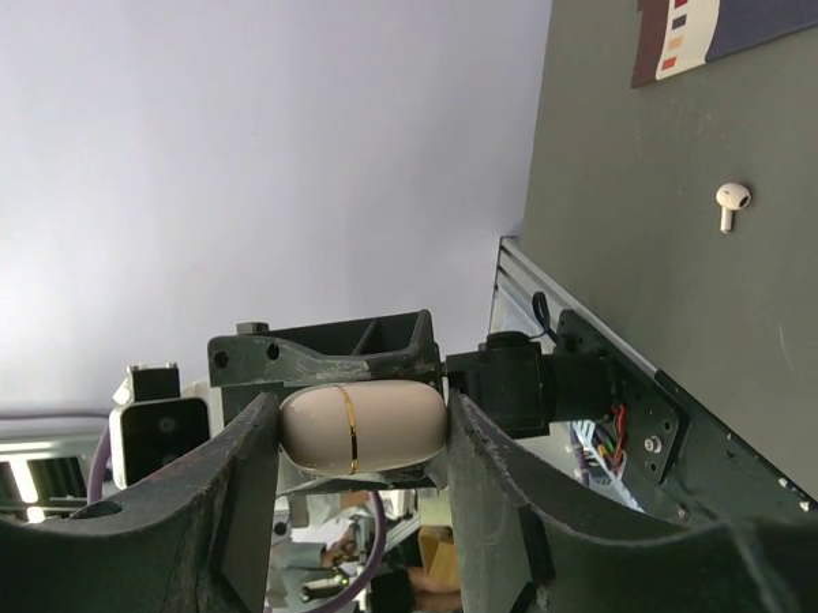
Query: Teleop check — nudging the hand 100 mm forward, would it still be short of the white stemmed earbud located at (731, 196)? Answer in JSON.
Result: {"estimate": true}
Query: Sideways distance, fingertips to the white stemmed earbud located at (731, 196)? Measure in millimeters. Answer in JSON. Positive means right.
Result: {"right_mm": 224}
